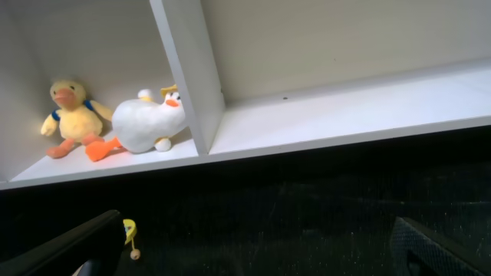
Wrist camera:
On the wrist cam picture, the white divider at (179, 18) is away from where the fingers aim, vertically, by 63 mm up.
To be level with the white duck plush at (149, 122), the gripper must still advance 239 mm.
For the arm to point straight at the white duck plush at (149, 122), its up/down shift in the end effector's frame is 63 mm down.
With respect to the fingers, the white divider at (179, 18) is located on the left.
